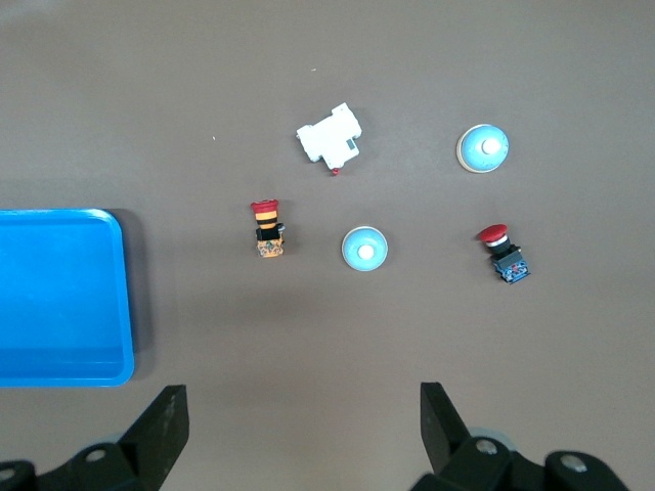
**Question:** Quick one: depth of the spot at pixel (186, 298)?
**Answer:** From the look of it, the spot at pixel (186, 298) is 58.9 cm from the camera.

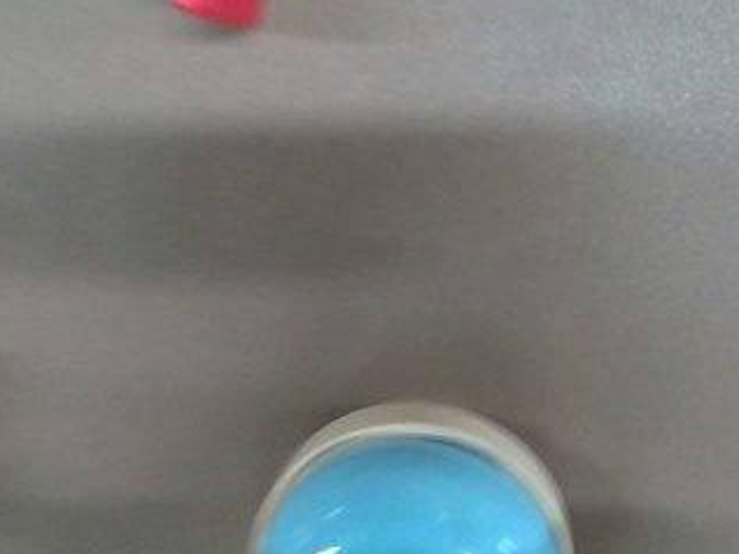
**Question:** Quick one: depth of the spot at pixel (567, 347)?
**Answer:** From the look of it, the spot at pixel (567, 347) is 17.7 cm from the camera.

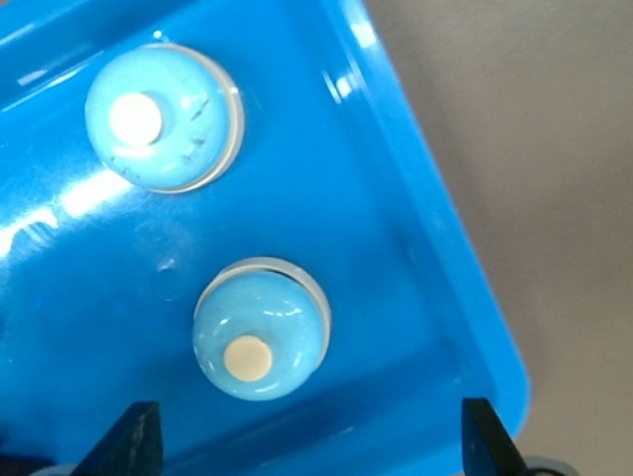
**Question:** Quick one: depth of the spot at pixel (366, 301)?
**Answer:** From the look of it, the spot at pixel (366, 301) is 24.9 cm from the camera.

